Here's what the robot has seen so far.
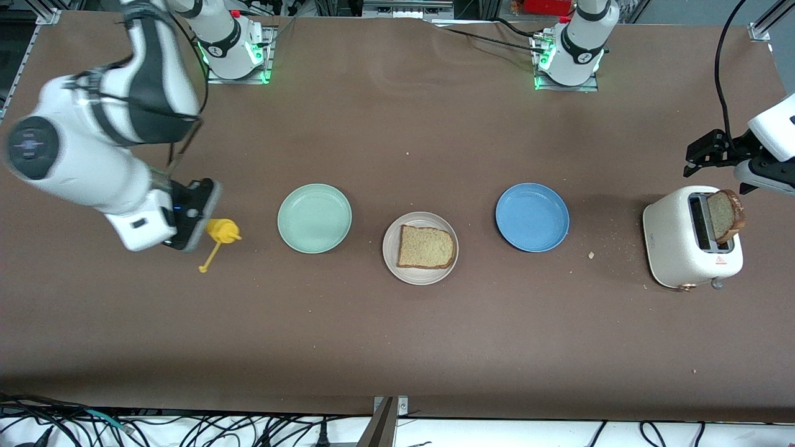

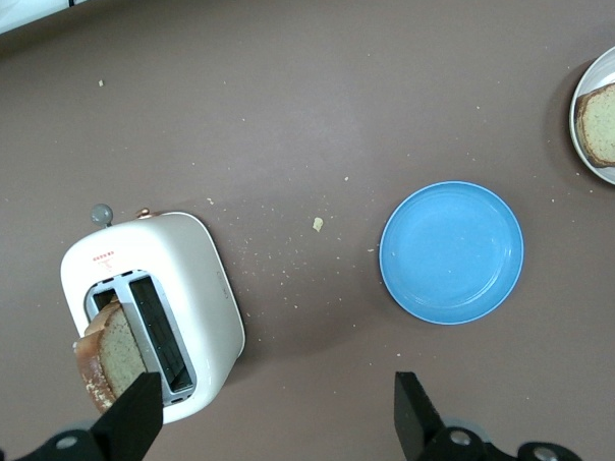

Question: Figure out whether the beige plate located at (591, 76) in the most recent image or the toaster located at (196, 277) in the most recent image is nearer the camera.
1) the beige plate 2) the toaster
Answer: 2) the toaster

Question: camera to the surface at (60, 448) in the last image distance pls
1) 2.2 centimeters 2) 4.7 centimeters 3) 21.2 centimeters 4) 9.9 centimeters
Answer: 4) 9.9 centimeters

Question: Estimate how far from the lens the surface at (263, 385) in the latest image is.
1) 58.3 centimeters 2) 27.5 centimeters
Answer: 1) 58.3 centimeters

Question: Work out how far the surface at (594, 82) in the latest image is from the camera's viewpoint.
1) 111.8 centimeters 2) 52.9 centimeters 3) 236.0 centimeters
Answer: 2) 52.9 centimeters

